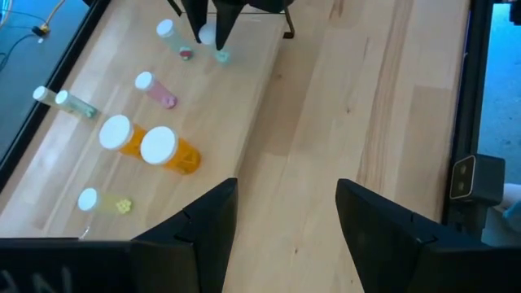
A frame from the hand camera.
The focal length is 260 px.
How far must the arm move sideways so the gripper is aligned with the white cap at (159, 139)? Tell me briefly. Close to 128 mm to the left.
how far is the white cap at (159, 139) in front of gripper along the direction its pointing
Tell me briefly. Around 188 mm to go.
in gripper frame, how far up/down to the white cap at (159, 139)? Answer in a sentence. Move the gripper 37 mm down.
